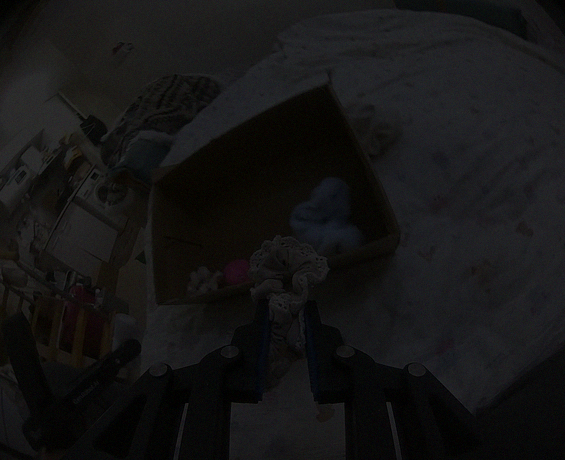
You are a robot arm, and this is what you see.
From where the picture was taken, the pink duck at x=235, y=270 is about 0.29 m away.
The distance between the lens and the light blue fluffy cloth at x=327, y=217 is 0.24 m.
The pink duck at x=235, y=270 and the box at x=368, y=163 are 0.20 m apart.
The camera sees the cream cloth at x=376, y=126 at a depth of 0.29 m.
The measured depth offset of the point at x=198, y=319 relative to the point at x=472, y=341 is 0.17 m.
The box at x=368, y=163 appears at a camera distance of 0.18 m.
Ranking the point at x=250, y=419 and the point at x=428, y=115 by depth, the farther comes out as the point at x=428, y=115.
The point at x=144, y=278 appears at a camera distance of 1.52 m.
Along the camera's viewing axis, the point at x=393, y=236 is 0.16 m out.
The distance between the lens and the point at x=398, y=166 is 0.29 m.
